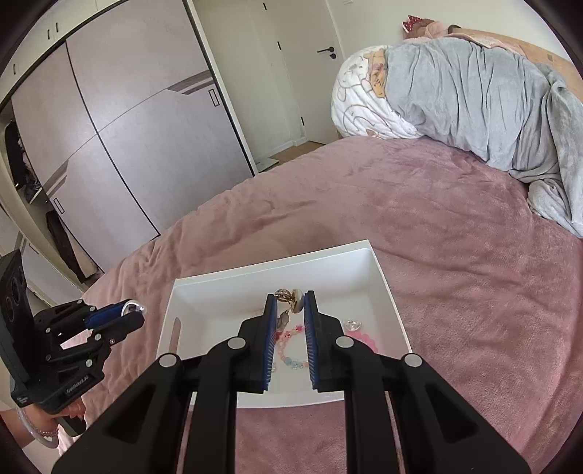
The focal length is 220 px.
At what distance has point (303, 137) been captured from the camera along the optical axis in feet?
7.984

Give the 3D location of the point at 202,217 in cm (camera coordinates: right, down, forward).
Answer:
(-22.6, -6.5, 53.9)

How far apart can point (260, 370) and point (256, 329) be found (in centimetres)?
2.3

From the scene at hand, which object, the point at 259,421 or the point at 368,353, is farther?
the point at 259,421

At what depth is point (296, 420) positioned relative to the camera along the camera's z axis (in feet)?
0.692

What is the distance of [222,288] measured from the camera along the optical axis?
0.307m

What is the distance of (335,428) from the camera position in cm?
19.1

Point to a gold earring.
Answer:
(289, 296)

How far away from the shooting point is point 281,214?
51.1cm

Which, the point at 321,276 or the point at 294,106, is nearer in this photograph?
the point at 321,276

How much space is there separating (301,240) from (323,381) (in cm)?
37.8

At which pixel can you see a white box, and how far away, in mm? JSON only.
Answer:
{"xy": [357, 289], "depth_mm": 324}

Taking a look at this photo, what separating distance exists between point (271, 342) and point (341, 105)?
86.8 cm

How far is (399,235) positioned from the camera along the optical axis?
395 millimetres

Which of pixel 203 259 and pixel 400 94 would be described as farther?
pixel 400 94

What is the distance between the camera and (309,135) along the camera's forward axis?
7.812 ft

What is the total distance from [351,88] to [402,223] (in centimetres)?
57.3

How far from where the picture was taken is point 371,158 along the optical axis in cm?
60.8

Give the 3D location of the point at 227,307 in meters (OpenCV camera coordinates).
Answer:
(-0.103, 0.104, 0.339)
